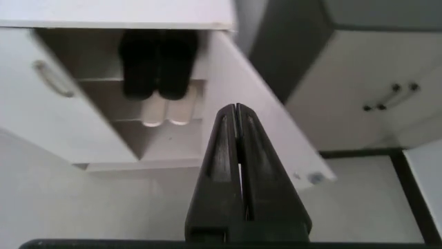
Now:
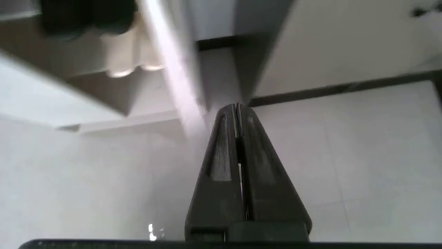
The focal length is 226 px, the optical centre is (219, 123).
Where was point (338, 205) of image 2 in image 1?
out of view
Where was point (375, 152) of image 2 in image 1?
[350, 213]
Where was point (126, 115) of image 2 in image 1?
[139, 158]
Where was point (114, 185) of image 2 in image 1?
[111, 226]
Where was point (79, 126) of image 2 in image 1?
[87, 165]
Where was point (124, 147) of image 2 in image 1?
[128, 189]
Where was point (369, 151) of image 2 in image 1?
[345, 212]
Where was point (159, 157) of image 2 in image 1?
[159, 201]
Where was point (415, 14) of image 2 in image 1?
[365, 109]
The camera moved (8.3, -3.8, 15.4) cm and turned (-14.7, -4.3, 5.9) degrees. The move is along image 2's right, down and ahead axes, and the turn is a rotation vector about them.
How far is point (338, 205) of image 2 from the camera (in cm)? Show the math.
Match in image 1: out of view, so can't triangulate
Depth ≈ 94.2 cm
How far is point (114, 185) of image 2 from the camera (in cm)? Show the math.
Match in image 1: (111, 226)
Lens distortion: small
Without the rotation = (111, 226) rotated by (14.7, 4.3, -5.9) degrees = (146, 169)
Disparity in x = 146 - 114 = 32 px
Pixels from centre = 146 - 219 = -73 px
Depth = (focal length × move right - pixels from centre × move ahead) / disparity = (226 × 8.3 - (-73) × 15.4) / 32 = (1875.8 - (-1124.2)) / 32 = 3000 / 32 = 93.8 cm
